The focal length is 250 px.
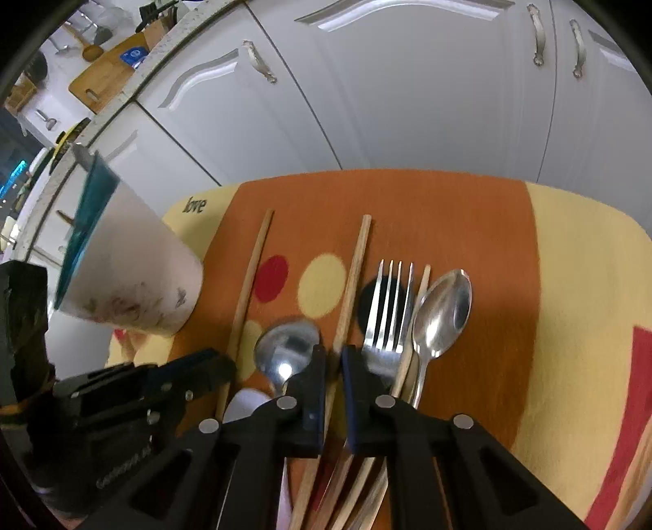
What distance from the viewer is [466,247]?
127mm

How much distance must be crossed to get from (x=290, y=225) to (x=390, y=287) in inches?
3.71

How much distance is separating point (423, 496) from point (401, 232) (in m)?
0.137

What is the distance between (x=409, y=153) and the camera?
434 mm

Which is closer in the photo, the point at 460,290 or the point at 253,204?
the point at 460,290

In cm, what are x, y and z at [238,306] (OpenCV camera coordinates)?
(-6.5, 1.2, 17.4)

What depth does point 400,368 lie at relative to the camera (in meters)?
0.113

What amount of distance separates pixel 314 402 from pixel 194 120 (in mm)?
695

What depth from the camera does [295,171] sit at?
60.5 centimetres

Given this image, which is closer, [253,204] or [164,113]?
[253,204]

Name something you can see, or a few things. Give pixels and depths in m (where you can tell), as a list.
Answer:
- cutting board [109,69]
- fork [384,361]: 0.120 m
- round steel spoon [285,347]: 0.147 m
- oval spoon [441,314]: 0.108 m

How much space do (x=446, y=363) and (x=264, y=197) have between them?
0.197 m

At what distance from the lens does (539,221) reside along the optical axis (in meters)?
0.112

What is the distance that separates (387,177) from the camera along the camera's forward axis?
0.169 m

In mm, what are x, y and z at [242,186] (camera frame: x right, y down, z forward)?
(-91, -109, 240)

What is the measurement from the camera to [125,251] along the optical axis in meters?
0.126

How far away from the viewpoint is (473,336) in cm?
11.0

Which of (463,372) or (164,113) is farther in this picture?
(164,113)
